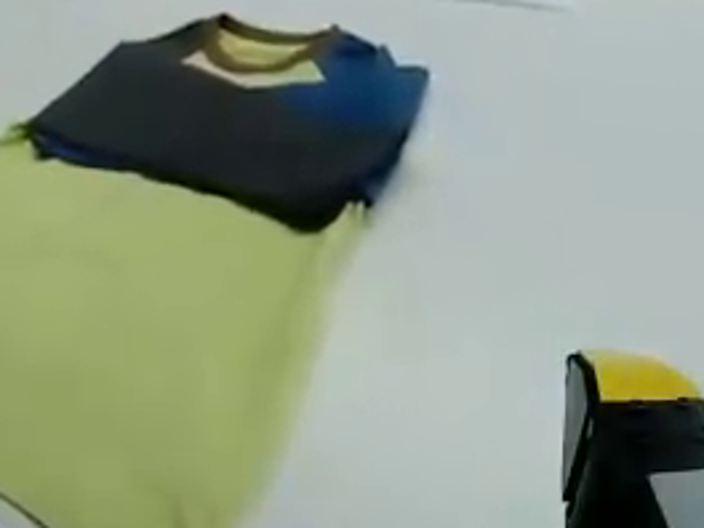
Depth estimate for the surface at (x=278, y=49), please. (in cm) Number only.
48.0
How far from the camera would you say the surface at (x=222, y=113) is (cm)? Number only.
42.3
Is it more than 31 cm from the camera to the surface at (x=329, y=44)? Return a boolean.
True
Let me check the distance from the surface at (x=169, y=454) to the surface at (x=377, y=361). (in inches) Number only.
4.4
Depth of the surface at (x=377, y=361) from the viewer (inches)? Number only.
11.4
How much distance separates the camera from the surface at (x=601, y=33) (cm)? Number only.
45.2
